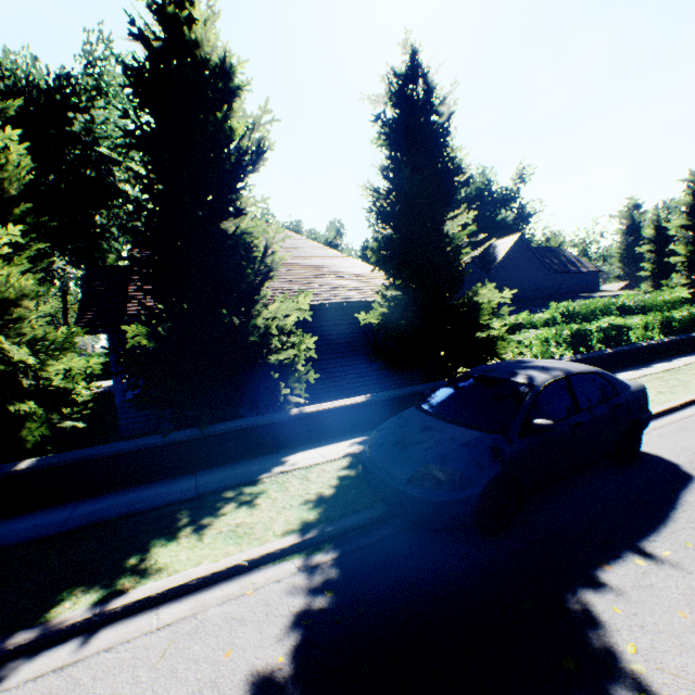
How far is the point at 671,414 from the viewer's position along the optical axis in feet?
24.8

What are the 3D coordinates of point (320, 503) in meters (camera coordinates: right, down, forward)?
(-0.37, 2.19, 4.89)

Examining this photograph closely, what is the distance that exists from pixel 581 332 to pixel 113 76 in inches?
740

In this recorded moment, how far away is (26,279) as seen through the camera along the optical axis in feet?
22.6

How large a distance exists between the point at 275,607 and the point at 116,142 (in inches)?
511

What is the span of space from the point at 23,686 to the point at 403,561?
3287mm

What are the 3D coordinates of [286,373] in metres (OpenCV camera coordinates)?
(-1.37, 0.57, 7.75)

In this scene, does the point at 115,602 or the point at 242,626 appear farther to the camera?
the point at 115,602

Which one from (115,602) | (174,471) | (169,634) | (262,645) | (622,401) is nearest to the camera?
(262,645)

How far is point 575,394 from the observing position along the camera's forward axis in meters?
4.89

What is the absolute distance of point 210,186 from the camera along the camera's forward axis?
7.84 metres

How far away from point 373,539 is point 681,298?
2329cm

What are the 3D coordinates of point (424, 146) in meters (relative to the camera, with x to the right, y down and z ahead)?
(2.22, -5.83, 10.06)

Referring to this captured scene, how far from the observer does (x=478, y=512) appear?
386 cm

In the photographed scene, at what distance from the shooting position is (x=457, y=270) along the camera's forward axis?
9766 mm

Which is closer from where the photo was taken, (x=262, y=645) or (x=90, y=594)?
(x=262, y=645)

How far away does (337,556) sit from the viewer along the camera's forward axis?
3893mm

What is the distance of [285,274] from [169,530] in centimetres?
986

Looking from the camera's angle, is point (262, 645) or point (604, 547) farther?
point (604, 547)

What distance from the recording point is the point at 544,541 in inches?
150

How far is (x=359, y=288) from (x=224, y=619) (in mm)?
11295

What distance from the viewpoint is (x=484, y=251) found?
41938mm

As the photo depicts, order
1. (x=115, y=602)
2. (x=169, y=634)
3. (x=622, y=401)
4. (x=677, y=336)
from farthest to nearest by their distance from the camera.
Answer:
(x=677, y=336), (x=622, y=401), (x=115, y=602), (x=169, y=634)
